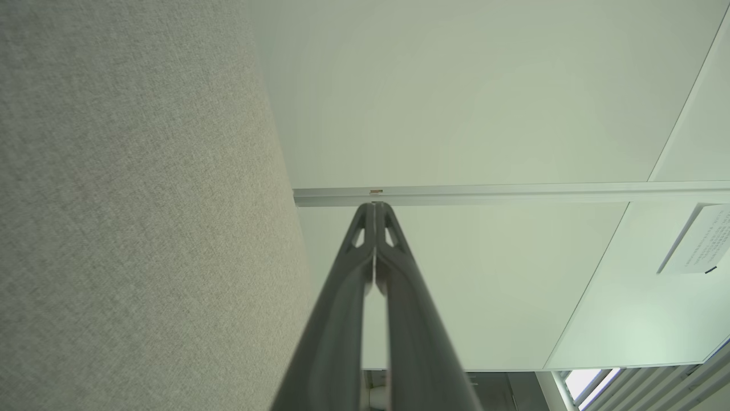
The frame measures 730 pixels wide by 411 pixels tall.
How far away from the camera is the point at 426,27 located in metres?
0.576

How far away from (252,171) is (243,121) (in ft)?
0.175

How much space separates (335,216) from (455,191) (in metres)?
0.368

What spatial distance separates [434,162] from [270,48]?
1.593 feet

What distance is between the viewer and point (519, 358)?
126.7cm

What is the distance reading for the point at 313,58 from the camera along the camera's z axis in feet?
2.037

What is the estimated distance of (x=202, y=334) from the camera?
0.213 meters

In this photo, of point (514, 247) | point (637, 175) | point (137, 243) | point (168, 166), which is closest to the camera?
point (137, 243)

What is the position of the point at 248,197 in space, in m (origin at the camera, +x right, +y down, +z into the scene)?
(-0.124, 0.003, 0.291)

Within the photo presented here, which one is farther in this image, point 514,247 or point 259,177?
point 514,247

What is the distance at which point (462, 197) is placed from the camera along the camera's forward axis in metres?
0.808

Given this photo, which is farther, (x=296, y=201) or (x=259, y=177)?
(x=296, y=201)

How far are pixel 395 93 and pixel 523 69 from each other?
0.937 feet

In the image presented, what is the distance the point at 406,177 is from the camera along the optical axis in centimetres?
77.8

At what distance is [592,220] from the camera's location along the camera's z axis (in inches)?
33.47

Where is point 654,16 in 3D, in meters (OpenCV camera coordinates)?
(0.588, -0.363, 0.529)

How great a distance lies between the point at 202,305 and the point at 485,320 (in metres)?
1.187

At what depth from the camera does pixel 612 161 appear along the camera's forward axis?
0.721m

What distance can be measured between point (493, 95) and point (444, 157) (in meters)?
0.186

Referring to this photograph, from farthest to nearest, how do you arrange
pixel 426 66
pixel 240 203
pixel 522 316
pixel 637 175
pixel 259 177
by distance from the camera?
pixel 522 316 → pixel 637 175 → pixel 426 66 → pixel 259 177 → pixel 240 203

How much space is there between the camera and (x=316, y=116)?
0.693m

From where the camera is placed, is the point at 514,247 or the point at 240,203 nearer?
the point at 240,203

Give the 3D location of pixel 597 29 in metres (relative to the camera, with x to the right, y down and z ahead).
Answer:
(0.478, -0.339, 0.552)
